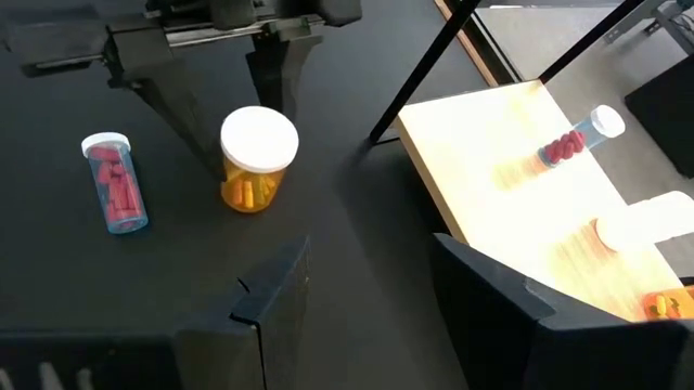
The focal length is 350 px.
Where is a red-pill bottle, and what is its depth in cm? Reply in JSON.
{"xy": [104, 145], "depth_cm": 22.3}
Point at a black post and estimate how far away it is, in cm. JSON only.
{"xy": [439, 41], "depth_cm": 22.4}
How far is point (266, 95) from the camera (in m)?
0.238
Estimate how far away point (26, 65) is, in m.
0.133
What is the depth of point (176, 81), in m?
0.171
